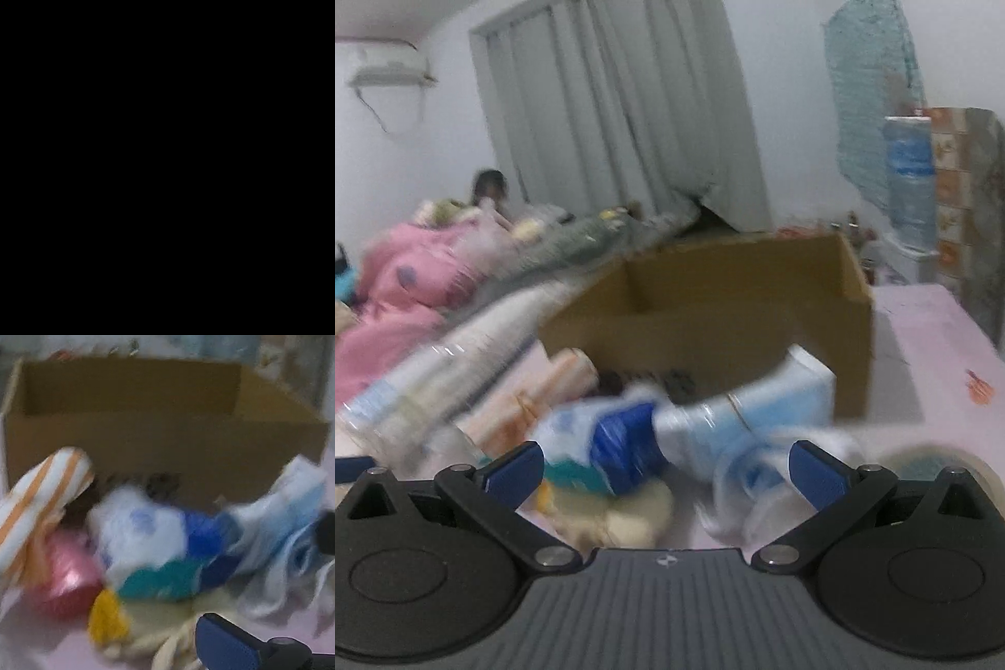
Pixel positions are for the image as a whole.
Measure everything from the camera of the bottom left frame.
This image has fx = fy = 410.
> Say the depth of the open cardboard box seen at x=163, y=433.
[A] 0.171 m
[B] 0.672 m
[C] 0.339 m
C
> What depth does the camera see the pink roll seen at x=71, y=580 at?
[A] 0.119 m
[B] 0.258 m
B
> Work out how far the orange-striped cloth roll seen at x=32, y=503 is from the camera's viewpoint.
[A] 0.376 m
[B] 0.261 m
B
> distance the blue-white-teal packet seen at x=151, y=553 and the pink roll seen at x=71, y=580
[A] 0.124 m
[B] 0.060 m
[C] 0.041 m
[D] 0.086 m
B
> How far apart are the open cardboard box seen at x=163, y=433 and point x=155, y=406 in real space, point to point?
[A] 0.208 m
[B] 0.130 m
A
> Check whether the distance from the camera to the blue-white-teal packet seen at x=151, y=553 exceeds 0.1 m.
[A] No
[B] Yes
B
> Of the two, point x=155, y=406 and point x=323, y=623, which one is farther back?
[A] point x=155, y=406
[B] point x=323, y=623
A
